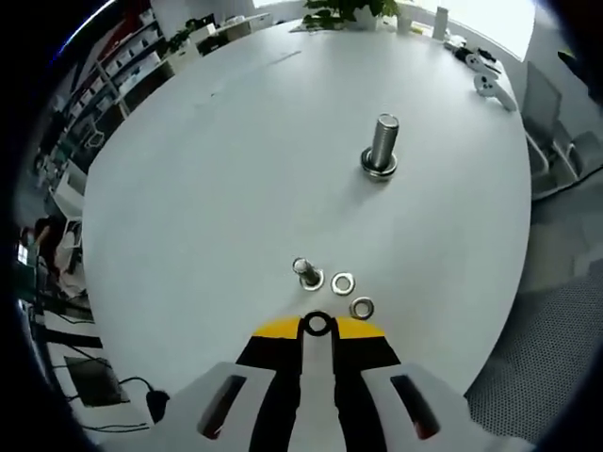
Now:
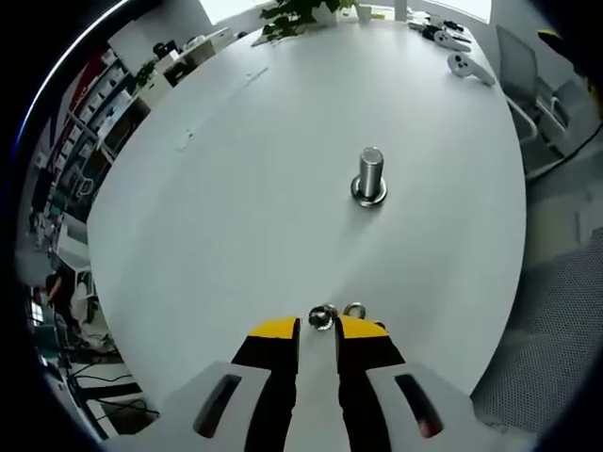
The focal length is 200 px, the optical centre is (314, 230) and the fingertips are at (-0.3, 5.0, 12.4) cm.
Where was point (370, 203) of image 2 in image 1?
[379, 173]
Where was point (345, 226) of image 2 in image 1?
[349, 194]
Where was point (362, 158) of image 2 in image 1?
[378, 121]
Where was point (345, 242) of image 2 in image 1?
[345, 212]
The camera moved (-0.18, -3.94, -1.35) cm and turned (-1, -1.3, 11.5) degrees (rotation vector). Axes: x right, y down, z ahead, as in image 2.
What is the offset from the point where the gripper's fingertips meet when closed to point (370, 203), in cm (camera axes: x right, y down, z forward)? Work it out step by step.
Same point in image 1: (379, 173)
Lens distortion: too large to triangulate
Depth ~ 18.3 cm
Right of the camera ~ 5.4 cm
Down from the camera ~ -2.5 cm
From the fingertips = (right, down, depth) - fingertips = (5.4, -2.5, 18.3) - (-0.3, 5.0, 12.4) = (5.7, -7.5, 5.9) cm
Would the fingertips close on that exact spot? no
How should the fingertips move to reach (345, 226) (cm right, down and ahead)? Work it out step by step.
Same point in image 1: (349, 194)
Lens distortion: small
Without the rotation = (349, 194) rotated by (1, 1.3, -11.5) degrees = (345, 183)
Disparity in y = 183 - 226 = -43 px
Pixels from centre = 183 - 230 = -47 px
Depth = (focal length * move down - pixels from centre * move ahead) / disparity = (200 * (-3.94) - (-47) * (-1.35)) / (-43) = (-788 - 63.45) / (-43) = -851.45 / (-43) = 19.8 cm
Right of the camera = (x - centre x) * depth / focal length = (345 - 314) * 19.8 / 200 = 3.1 cm
Down from the camera = (y - centre y) * depth / focal length = (226 - 230) * 19.8 / 200 = -0.4 cm
From the fingertips = (right, down, depth) - fingertips = (3.1, -0.4, 19.8) - (-0.3, 5.0, 12.4) = (3.4, -5.4, 7.4) cm
Would the fingertips close on that exact spot? no
